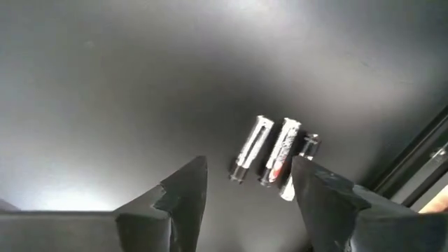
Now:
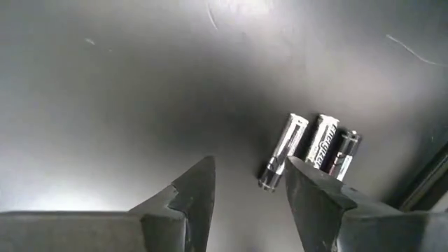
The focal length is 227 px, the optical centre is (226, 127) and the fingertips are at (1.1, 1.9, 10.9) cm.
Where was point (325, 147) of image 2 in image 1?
[287, 147]
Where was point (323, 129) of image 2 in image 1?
[286, 130]
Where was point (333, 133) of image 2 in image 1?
[295, 134]
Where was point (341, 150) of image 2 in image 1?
[302, 151]
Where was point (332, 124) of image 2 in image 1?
[294, 127]
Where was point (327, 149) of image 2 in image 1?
[288, 149]
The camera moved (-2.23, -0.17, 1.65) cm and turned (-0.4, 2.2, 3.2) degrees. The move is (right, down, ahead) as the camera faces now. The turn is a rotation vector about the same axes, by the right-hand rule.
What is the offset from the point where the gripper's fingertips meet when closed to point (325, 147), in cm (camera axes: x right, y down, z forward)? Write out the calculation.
In image 1: (287, 147)
Lens distortion: small
Corrected for the turn = (287, 147) rotated by (0.4, -2.2, -3.2) degrees = (279, 142)
Shift in x = 279 - 325 = -46 px
Pixels from centre = 279 - 226 = 53 px
Depth = (focal length × move right - pixels from centre × move ahead) / shift = (227 × (-2.23) - 53 × 1.65) / (-46) = (-506.21 - 87.45) / (-46) = -593.66 / (-46) = 12.9 cm
Right of the camera = (x - centre x) × depth / focal length = (325 - 226) × 12.9 / 227 = 5.6 cm
Down from the camera = (y - centre y) × depth / focal length = (147 - 127) × 12.9 / 227 = 1.1 cm
Offset = (right, down, depth) - fingertips = (5.6, 1.1, 12.9) - (1.1, 1.9, 10.9) = (4.5, -0.8, 2.0) cm
Would the fingertips close on that exact spot? no
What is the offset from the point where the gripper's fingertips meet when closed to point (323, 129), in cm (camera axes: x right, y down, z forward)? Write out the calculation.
In image 1: (286, 130)
Lens distortion: small
Corrected for the turn = (286, 130) rotated by (0.4, -2.2, -3.2) degrees = (277, 125)
Shift in x = 277 - 323 = -46 px
Pixels from centre = 277 - 226 = 51 px
Depth = (focal length × move right - pixels from centre × move ahead) / shift = (227 × (-2.23) - 51 × 1.65) / (-46) = (-506.21 - 84.15) / (-46) = -590.36 / (-46) = 12.8 cm
Right of the camera = (x - centre x) × depth / focal length = (323 - 226) × 12.8 / 227 = 5.5 cm
Down from the camera = (y - centre y) × depth / focal length = (129 - 127) × 12.8 / 227 = 0.1 cm
Offset = (right, down, depth) - fingertips = (5.5, 0.1, 12.8) - (1.1, 1.9, 10.9) = (4.4, -1.8, 1.9) cm
Would the fingertips close on that exact spot? no
